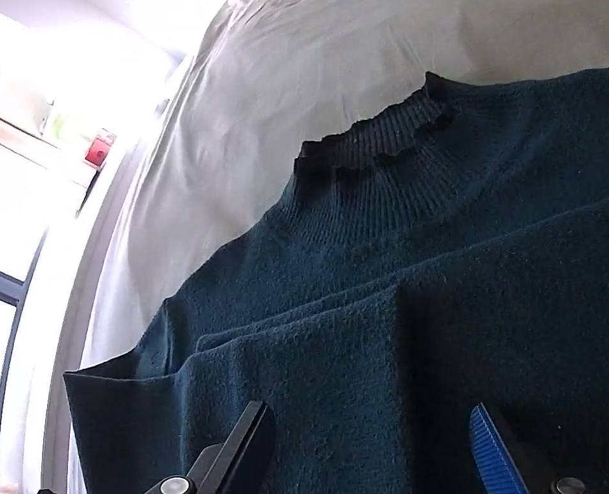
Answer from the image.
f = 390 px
Measure how much further back the point at (279, 8) is relative to the point at (515, 136). (Unit: millimeters) About 442 mm.
Range to the point at (346, 346) in millimeters? About 146 mm.
Say whether the point at (400, 467) is located less than 50 mm from the camera that shot this. Yes or no? No.
depth from camera for the point at (102, 307)
(Unit: millimeters) About 484 mm.
State how much farther from the camera the point at (210, 102) is than the point at (248, 232). (Unit: millimeters) About 253 mm.
distance from the point at (346, 346) to the point at (102, 307) in millimeters? About 452 mm.
Quick check: how far is the point at (279, 8) from the point at (210, 102) in millimeters? About 235 mm.
